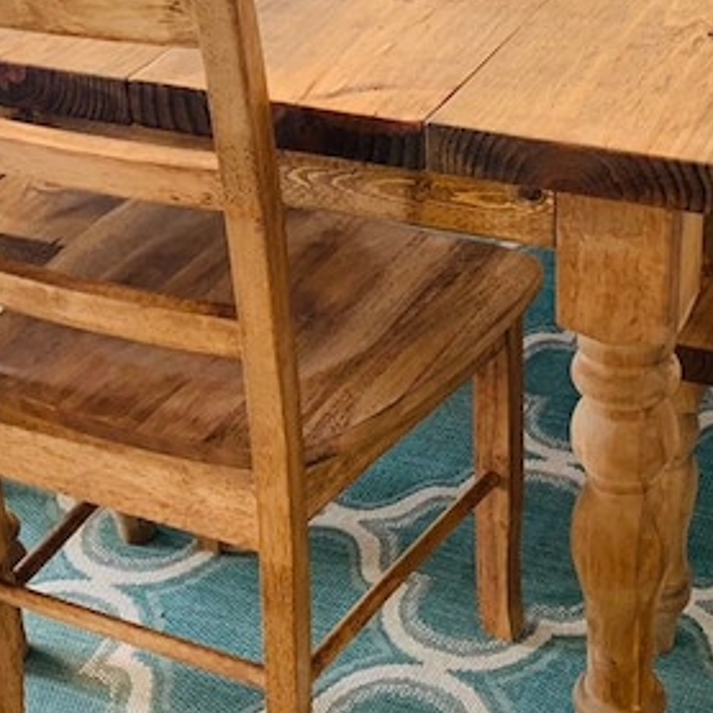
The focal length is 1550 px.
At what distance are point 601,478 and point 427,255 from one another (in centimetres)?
35

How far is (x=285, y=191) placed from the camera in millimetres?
1260

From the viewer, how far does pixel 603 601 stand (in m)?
1.36

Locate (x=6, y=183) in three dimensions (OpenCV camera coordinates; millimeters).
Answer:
(-381, -190, 1729)

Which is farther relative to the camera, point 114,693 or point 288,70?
point 114,693

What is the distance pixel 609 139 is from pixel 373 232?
0.54 meters

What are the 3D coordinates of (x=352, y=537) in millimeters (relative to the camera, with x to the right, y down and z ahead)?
(-4, 223, 1939)

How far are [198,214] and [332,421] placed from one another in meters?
0.38

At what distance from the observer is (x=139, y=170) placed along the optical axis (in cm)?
110

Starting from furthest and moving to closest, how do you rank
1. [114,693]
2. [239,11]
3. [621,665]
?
[114,693] → [621,665] → [239,11]

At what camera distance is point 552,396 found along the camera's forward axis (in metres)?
2.18

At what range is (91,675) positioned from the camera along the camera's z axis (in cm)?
176

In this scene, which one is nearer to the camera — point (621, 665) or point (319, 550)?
point (621, 665)

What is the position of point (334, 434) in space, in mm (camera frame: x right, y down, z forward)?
(-17, 65, 1309)

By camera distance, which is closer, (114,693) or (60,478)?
(60,478)

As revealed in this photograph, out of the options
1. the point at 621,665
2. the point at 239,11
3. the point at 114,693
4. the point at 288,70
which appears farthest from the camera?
the point at 114,693

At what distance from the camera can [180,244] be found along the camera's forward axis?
1.57m

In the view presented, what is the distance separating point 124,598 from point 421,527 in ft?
1.20

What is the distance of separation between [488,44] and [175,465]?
0.42 m

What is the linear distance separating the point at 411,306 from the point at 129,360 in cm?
26

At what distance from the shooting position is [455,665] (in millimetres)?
1725

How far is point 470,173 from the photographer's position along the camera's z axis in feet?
3.58

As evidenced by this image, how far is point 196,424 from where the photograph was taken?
4.41 ft
